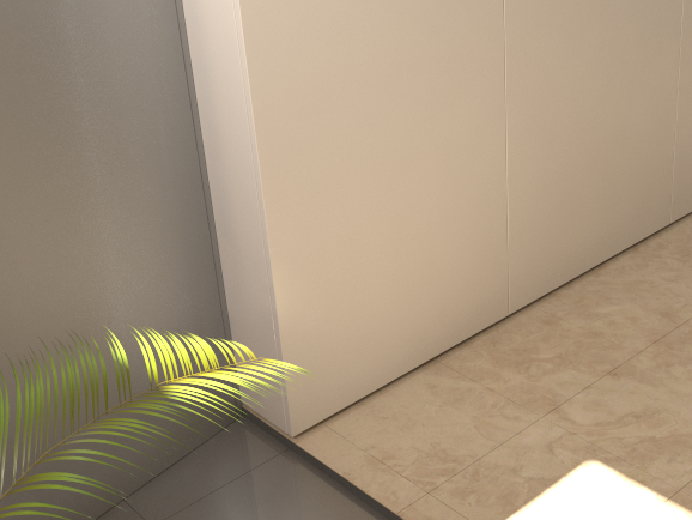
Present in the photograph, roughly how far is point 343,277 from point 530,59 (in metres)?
0.79

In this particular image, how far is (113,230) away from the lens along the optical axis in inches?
92.2

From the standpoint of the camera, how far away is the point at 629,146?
3.24 m

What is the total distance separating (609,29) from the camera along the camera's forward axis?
3.00 meters

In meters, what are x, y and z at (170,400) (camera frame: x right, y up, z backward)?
(-0.43, -0.34, -2.62)

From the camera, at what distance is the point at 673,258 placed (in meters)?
3.35

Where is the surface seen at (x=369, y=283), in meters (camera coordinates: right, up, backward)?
(0.06, -0.06, -2.67)

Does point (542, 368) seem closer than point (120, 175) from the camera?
No

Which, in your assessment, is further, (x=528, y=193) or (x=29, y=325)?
(x=528, y=193)

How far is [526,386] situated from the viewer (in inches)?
110

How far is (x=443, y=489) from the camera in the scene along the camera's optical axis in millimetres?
2463

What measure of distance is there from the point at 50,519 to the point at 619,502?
4.17 feet

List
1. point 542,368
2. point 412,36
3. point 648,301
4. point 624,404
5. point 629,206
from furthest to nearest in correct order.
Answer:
point 629,206, point 648,301, point 542,368, point 624,404, point 412,36

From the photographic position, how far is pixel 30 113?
2.11 meters

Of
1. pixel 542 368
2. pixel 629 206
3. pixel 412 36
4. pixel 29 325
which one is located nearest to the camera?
pixel 29 325

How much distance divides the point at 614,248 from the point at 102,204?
1.74m

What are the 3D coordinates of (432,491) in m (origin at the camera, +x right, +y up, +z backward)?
(0.20, -0.53, -2.46)

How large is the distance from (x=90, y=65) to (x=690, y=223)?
219 cm

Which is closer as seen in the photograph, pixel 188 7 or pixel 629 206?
pixel 188 7

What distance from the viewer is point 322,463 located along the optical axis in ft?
8.50

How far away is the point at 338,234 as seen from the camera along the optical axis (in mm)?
2550

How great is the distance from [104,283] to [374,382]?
2.62ft

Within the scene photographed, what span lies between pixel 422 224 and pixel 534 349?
0.52m
